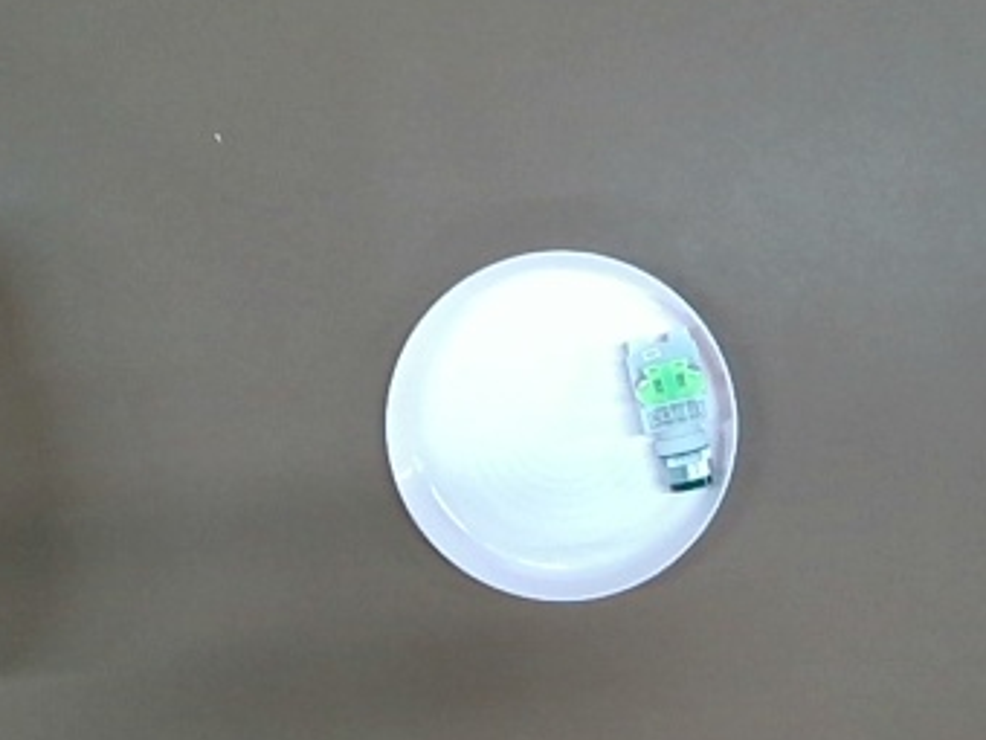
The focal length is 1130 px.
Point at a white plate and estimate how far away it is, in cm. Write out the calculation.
Location: (520, 457)
Edge pixels: (387, 426), (735, 426)
Size in pixels = 735 - 387 = 348 px
Actual size ≈ 18.3 cm
Distance from the camera = focal length × actual size / size in pixels = 1130 × 18.3 / 348 = 59.4 cm
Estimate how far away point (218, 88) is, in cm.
58.3
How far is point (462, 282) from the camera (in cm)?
58.1
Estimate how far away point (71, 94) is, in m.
0.584
